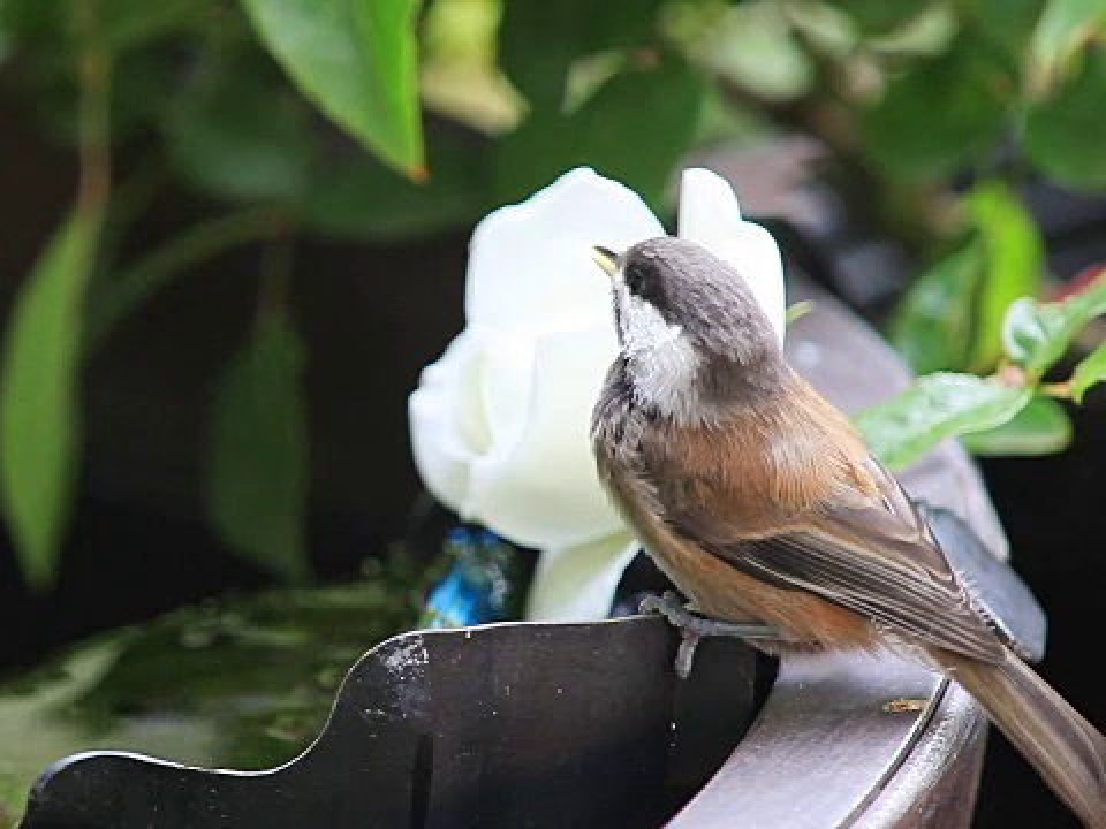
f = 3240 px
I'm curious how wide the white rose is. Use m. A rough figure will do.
about 0.06 m

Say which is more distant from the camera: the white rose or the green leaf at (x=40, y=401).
the green leaf

